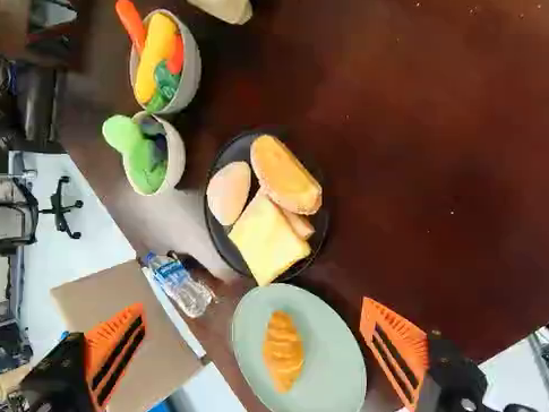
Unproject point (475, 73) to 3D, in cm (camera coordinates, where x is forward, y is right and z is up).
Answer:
(32.3, 21.4, 14.0)

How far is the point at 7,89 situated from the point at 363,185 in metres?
2.961

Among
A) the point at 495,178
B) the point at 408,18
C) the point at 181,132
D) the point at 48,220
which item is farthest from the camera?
the point at 48,220

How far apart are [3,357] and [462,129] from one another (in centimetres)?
689.5

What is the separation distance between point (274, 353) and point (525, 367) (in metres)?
0.889

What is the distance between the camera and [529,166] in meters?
0.300

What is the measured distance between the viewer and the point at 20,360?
422.2 cm

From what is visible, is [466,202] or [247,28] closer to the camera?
[466,202]

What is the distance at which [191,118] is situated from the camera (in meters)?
0.570

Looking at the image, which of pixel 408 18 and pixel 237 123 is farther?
pixel 237 123

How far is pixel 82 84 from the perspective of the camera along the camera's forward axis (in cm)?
81.8

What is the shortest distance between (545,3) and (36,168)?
423.1 cm

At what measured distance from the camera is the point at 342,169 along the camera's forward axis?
406 mm

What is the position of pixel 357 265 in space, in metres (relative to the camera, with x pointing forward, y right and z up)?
(0.398, 0.120, -0.088)

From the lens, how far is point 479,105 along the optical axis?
32.2cm

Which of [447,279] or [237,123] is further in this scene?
[237,123]

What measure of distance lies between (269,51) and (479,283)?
43.6 centimetres

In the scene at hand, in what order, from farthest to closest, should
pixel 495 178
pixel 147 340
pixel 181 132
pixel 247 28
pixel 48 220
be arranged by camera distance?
pixel 48 220 → pixel 147 340 → pixel 181 132 → pixel 247 28 → pixel 495 178

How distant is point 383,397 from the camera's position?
377mm

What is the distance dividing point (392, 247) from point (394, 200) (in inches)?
2.43

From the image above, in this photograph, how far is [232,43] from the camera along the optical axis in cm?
50.2

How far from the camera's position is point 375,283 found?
38.5 centimetres

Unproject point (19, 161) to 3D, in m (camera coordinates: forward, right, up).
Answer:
(3.272, -3.243, 0.576)
